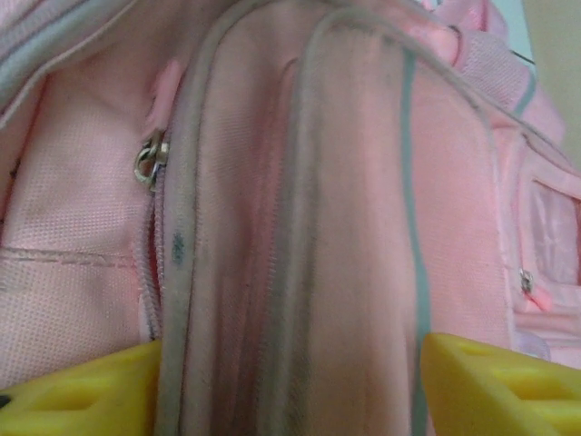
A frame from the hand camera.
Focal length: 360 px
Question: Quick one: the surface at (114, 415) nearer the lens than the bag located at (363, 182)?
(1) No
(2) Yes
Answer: (2) Yes

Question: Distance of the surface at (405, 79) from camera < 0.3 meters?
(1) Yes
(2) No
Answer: (1) Yes

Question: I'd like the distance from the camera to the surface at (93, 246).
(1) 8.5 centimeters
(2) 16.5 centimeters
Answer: (1) 8.5 centimeters

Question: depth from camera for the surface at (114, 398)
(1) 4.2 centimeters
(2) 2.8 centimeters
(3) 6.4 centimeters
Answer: (3) 6.4 centimeters

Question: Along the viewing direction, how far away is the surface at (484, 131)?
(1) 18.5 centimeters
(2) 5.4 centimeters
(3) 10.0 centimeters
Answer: (1) 18.5 centimeters

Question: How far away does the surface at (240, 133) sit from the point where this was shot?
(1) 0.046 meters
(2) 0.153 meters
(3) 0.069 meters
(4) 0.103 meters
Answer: (4) 0.103 meters

